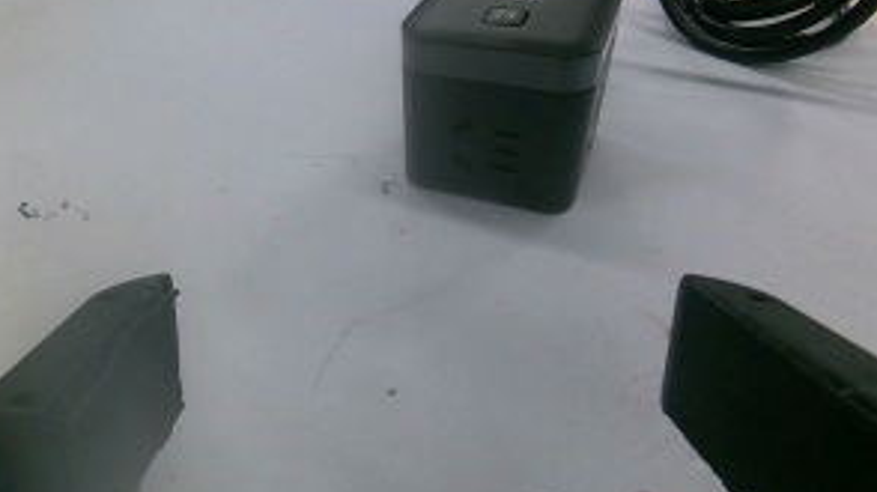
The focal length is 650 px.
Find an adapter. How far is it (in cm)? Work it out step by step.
Pixel: (511, 28)
Opposite edges: (405, 61), (601, 101)
Apparent size = sqrt((601 - 405)**2 + (101 - 61)**2) = 200 px
Real size ~ 5.8 cm
Depth = focal length * real size / apparent size = 650 * 5.8 / 200 = 18.9 cm
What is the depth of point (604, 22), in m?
0.187
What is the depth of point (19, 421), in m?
0.065
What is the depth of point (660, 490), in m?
0.143
